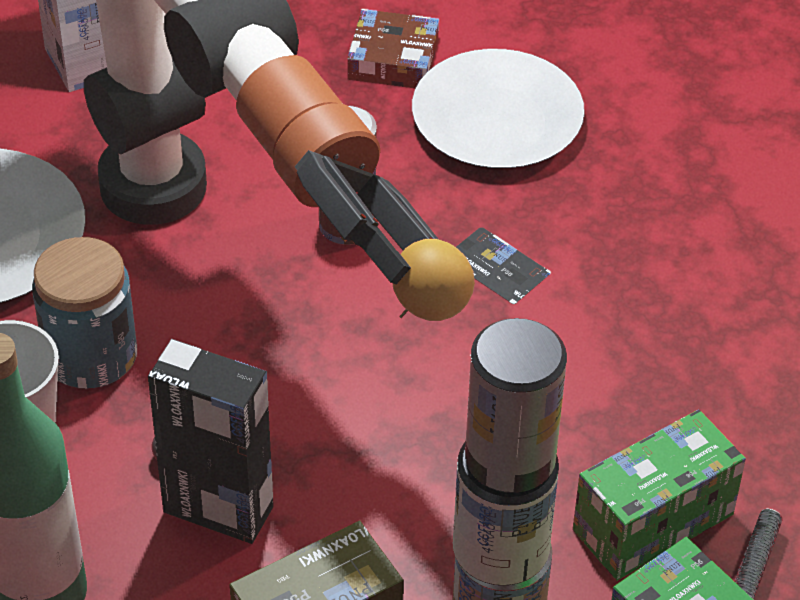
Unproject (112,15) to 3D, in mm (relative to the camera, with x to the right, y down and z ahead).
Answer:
(-248, -246, 1878)

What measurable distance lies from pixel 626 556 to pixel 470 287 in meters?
0.29

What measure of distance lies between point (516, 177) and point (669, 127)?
168 mm

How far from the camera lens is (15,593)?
169.9 cm

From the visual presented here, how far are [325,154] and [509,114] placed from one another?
49.4 centimetres

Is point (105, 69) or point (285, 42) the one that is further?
point (105, 69)

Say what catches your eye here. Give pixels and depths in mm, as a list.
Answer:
- plate (498,108): 2139 mm
- card (501,265): 2003 mm

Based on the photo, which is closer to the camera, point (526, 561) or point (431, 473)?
point (526, 561)

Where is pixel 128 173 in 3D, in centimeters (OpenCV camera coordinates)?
(-25.2, -11.7, 201.6)

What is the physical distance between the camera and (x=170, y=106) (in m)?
1.95

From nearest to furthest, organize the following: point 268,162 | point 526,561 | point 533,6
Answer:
point 526,561, point 268,162, point 533,6

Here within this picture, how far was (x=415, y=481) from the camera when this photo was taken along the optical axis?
1838mm

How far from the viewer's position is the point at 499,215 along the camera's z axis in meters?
2.05

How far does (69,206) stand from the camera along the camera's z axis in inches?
79.71

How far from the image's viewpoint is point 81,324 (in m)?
1.83

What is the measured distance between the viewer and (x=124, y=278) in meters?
1.85

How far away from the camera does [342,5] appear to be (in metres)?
2.24

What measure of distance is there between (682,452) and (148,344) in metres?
0.49
